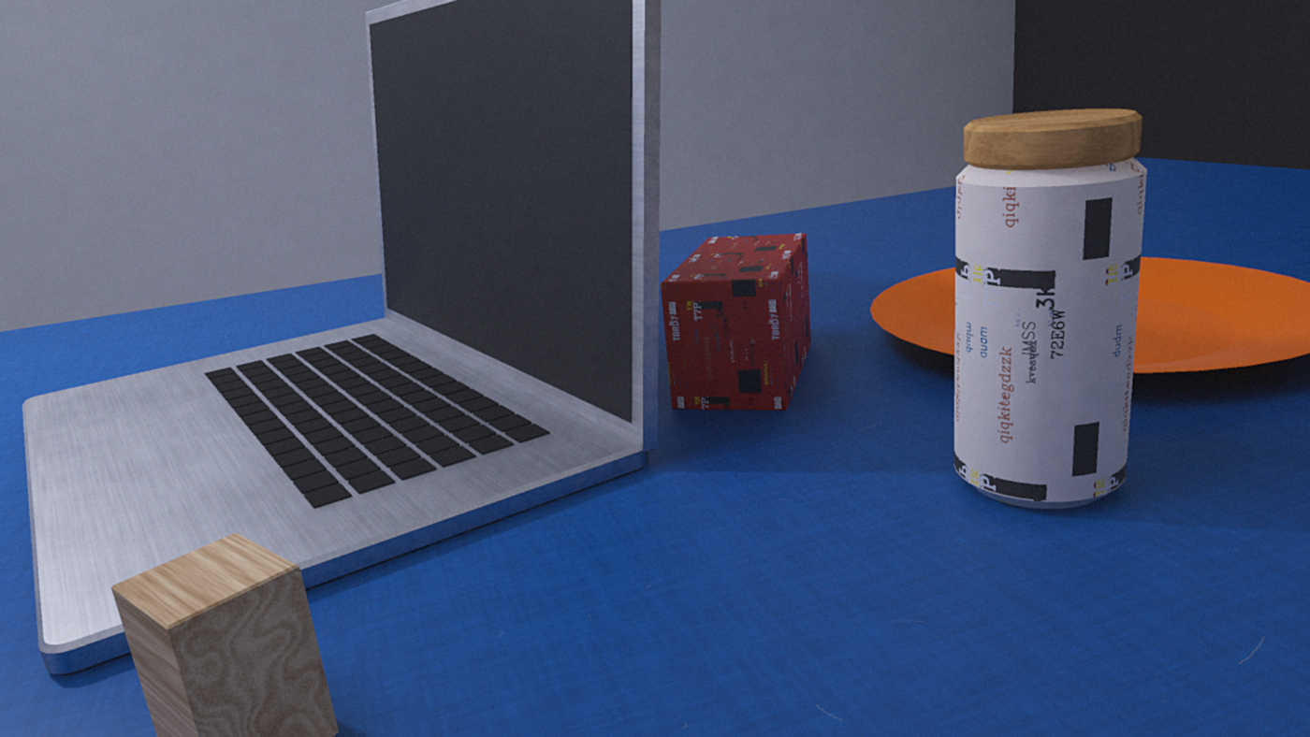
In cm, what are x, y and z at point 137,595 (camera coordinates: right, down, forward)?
(-13.5, 5.9, 24.4)

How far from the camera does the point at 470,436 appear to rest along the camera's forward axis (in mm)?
449

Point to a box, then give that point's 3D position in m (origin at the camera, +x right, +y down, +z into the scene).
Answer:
(737, 323), at (0.041, -0.023, 0.469)

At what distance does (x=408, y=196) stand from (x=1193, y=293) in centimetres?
50.5

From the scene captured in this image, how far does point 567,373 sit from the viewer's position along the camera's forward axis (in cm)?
47.0

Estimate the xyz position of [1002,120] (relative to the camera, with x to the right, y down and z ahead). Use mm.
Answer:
(126, -90, 341)

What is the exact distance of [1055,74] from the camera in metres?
4.072

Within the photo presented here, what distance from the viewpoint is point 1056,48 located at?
403.5 cm

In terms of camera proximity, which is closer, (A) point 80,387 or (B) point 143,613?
(B) point 143,613

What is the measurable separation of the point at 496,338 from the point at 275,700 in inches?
11.99

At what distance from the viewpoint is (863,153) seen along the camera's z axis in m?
3.944

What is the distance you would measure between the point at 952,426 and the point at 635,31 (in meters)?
0.228

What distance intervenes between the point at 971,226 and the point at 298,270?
290.8cm

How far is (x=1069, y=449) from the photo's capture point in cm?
34.1

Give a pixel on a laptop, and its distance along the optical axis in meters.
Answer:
(456,357), 0.583 meters

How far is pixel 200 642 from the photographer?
23.4 cm

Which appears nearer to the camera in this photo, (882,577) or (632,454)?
(882,577)

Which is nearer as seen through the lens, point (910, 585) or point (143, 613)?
point (143, 613)

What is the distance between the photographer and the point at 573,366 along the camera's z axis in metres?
0.464
